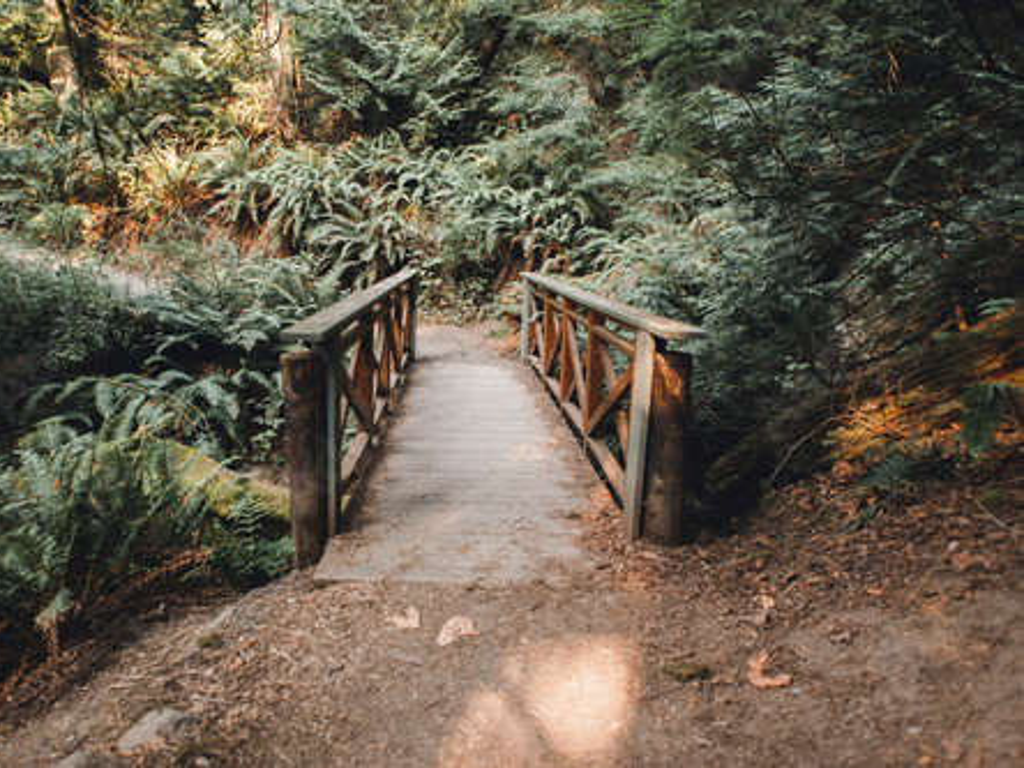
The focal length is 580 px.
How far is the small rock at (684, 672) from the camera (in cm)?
213.8
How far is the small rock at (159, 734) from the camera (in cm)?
189.8
